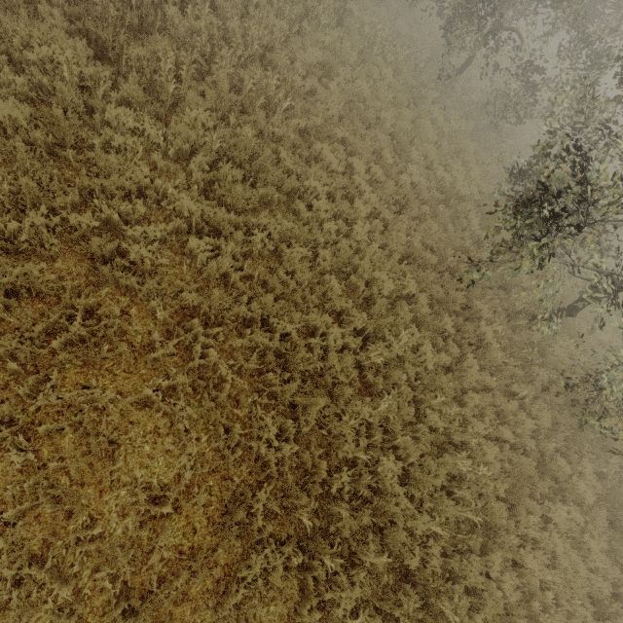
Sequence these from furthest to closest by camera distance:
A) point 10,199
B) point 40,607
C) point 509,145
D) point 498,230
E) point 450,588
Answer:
1. point 509,145
2. point 498,230
3. point 450,588
4. point 10,199
5. point 40,607

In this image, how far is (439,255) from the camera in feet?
29.9

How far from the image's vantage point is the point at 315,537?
4648 mm

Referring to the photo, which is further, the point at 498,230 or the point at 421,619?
the point at 498,230

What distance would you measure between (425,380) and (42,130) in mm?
8345

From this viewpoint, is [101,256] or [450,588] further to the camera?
[450,588]

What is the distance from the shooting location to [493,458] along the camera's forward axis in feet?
22.2

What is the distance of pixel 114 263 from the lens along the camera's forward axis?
4770 millimetres

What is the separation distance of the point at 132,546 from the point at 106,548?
0.27m

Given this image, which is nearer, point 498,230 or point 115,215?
point 115,215

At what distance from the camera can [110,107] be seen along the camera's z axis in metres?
5.72

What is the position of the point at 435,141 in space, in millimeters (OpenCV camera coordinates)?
(5065, -6931, 12711)

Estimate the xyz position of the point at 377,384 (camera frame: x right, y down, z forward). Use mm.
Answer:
(1329, 1467, 6301)

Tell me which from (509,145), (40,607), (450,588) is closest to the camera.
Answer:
(40,607)

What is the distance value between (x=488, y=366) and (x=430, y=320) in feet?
6.23

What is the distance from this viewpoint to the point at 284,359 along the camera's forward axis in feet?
17.5

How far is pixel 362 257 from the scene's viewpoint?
757 centimetres

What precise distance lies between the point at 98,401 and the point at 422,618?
17.8ft

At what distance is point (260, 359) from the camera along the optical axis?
5.48 metres

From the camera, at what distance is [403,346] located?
630 cm

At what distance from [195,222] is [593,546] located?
35.7ft

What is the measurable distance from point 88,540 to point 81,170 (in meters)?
5.28

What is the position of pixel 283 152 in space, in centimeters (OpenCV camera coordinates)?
(-66, -376, 736)
